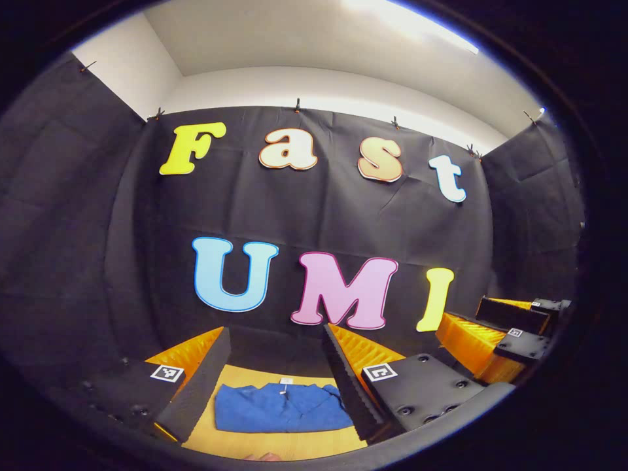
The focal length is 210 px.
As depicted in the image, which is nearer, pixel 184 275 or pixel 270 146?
pixel 184 275

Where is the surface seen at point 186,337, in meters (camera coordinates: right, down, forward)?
(-0.535, 0.518, 0.689)

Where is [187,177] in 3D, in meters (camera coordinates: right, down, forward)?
(-0.552, -0.303, 0.777)

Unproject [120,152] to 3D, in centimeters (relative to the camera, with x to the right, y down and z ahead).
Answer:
(-95.3, -51.0, 63.6)

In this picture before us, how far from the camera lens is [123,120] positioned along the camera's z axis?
59.9 cm

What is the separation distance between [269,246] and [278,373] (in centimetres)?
61.7

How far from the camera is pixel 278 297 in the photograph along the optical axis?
73.8 cm

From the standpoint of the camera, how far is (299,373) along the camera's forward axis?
0.700 m

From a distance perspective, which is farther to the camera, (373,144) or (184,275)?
(373,144)

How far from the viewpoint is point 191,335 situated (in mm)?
692

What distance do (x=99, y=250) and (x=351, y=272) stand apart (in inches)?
43.47

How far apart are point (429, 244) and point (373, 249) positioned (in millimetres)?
270

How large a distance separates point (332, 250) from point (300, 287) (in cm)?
19.3

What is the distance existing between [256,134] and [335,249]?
27.74 inches

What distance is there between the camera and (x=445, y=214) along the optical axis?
0.812m

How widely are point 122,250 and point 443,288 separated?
1452mm

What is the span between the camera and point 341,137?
2.922ft

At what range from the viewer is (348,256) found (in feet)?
2.495

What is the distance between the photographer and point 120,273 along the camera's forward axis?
2.067 ft

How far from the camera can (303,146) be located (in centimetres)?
86.7
